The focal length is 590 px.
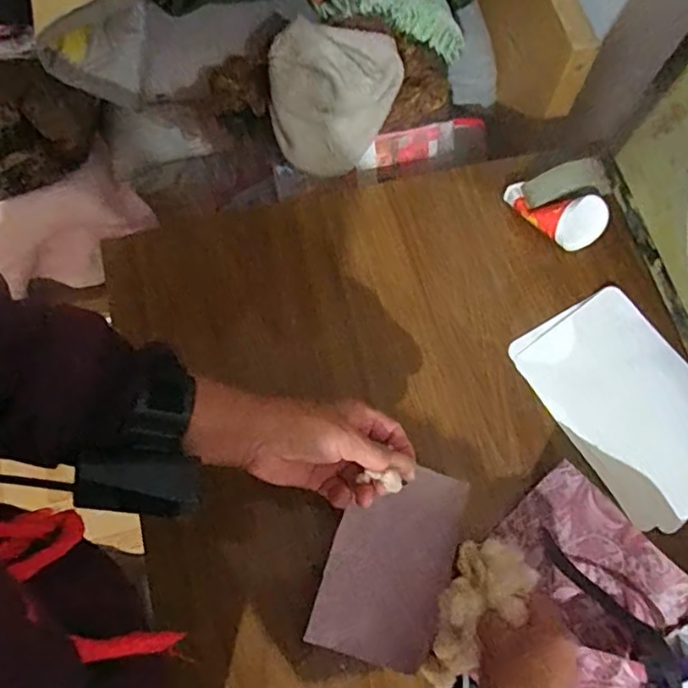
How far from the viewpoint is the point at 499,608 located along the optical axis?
0.406 metres

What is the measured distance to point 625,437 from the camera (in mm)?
508

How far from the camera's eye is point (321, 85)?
22.98 inches

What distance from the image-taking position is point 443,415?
509mm

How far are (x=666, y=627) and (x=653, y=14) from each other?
22.57 inches

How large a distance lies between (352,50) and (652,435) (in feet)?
1.497

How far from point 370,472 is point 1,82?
536 millimetres

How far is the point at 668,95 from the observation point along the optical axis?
0.474 metres

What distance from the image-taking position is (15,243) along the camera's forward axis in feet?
2.406

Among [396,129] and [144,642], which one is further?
[396,129]

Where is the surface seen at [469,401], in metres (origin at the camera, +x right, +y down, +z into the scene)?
(0.110, 0.052, 0.514)

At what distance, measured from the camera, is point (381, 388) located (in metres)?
0.518

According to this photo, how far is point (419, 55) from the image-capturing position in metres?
0.627

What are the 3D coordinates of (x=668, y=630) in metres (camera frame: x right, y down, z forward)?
(0.234, 0.207, 0.410)

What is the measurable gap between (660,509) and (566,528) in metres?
0.087

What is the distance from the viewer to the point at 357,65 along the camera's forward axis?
0.585m

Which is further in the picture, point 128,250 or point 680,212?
point 128,250

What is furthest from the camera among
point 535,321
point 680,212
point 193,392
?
point 535,321

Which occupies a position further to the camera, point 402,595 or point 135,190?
point 135,190

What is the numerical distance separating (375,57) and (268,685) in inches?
22.29

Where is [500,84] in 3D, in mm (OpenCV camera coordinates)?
(215, -353, 826)

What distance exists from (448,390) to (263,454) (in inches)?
7.79

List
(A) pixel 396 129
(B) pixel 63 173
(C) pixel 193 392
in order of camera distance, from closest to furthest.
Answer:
(C) pixel 193 392, (A) pixel 396 129, (B) pixel 63 173
